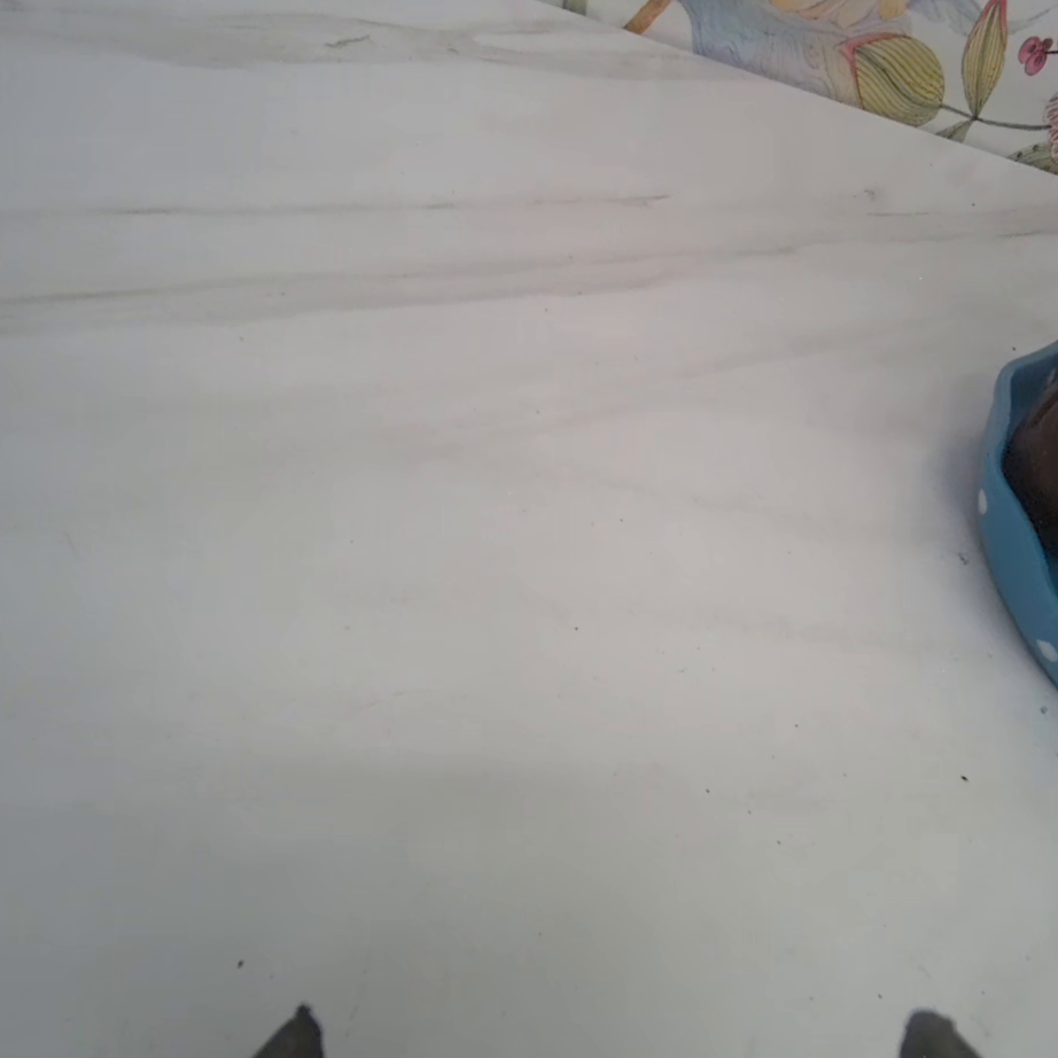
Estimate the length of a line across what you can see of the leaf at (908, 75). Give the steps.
True size ≈ 4.7 cm
Edge pixels: (858, 91), (941, 65)
Apparent size = sqrt((941 - 858)^2 + (91 - 65)^2) = 87 px
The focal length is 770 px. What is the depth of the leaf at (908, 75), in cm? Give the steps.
Distance from the camera = focal length * true size / apparent size = 770 * 4.7 / 87 = 41.6 cm
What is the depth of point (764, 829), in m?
0.19
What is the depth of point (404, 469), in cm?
20.9
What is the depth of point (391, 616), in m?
0.19
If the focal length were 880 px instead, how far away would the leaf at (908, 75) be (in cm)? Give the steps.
Distance from the camera = focal length * true size / apparent size = 880 * 4.7 / 87 = 47.5 cm
